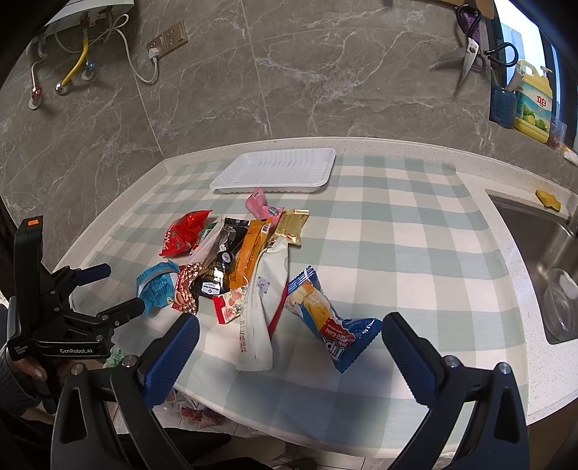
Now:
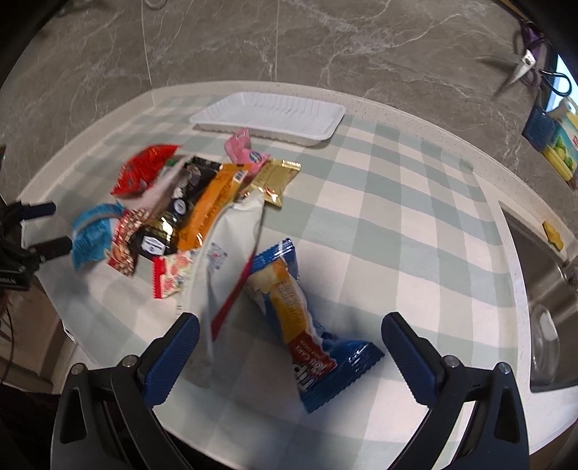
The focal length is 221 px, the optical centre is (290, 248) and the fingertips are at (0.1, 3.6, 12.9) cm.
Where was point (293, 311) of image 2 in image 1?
[320, 308]
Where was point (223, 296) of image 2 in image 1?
[271, 312]
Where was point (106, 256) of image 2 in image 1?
[169, 302]
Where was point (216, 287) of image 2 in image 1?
[266, 306]
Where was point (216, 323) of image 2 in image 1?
[270, 329]
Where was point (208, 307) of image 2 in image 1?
[264, 321]
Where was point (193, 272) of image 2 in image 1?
[247, 299]
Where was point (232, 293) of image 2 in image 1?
[277, 309]
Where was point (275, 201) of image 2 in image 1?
[295, 242]
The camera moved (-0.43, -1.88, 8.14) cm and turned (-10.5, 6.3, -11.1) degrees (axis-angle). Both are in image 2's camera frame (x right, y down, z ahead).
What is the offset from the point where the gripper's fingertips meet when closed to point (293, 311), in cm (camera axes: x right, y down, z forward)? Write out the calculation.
Match in image 1: (320, 308)
Lens distortion: small
With the camera's turn undone = (320, 308) rotated by (10.5, -6.3, 11.1) degrees = (287, 268)
Disparity in y = 268 - 311 = -43 px
Pixels from centre = 268 - 248 = 20 px
Depth = (focal length × move down - pixels from centre × move ahead) / disparity = (221 × (-1.88) - 20 × 8.14) / (-43) = (-415.48 - 162.8) / (-43) = -578.28 / (-43) = 13.4 cm
Right of the camera = (x - centre x) × depth / focal length = (293 - 290) × 13.4 / 221 = 0.2 cm
Down from the camera = (y - centre y) × depth / focal length = (311 - 248) × 13.4 / 221 = 3.8 cm
Offset = (right, down, depth) - fingertips = (0.2, 3.8, 13.4) - (0.1, 3.6, 12.9) = (0.1, 0.2, 0.5) cm
Would the fingertips close on that exact spot? yes
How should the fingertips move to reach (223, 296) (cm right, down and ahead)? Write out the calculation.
Match in image 1: (271, 312)
Lens distortion: small
With the camera's turn undone = (271, 312) rotated by (10.5, -6.3, 11.1) degrees = (239, 264)
Disparity in y = 264 - 296 = -32 px
Pixels from centre = 264 - 248 = 16 px
Depth = (focal length × move down - pixels from centre × move ahead) / disparity = (221 × (-1.88) - 16 × 8.14) / (-32) = (-415.48 - 130.24) / (-32) = -545.72 / (-32) = 17.1 cm
Right of the camera ≈ -5.4 cm
Down from the camera ≈ 3.9 cm
Offset = (right, down, depth) - fingertips = (-5.4, 3.9, 17.1) - (0.1, 3.6, 12.9) = (-5.5, 0.3, 4.2) cm
Would the fingertips close on that exact spot? no
